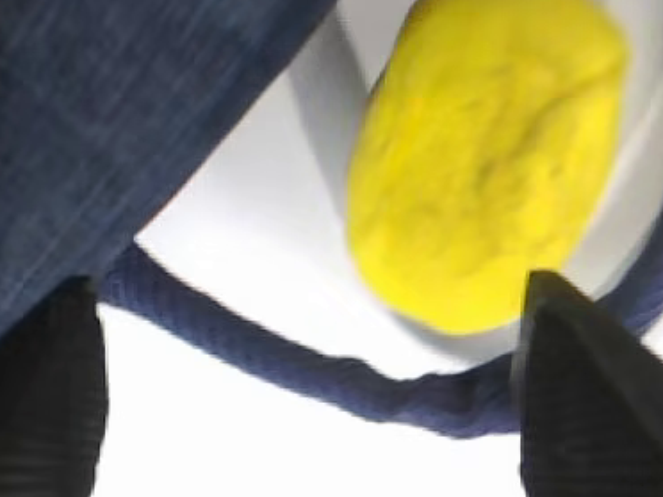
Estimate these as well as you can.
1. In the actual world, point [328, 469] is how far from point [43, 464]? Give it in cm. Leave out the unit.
19.2
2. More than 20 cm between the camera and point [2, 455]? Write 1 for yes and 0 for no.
0
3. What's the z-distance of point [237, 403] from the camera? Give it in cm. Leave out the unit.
30.6
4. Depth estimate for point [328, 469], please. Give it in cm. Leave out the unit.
28.3
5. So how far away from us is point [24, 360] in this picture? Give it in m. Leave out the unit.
0.097
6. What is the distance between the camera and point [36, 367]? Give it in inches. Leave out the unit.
3.8
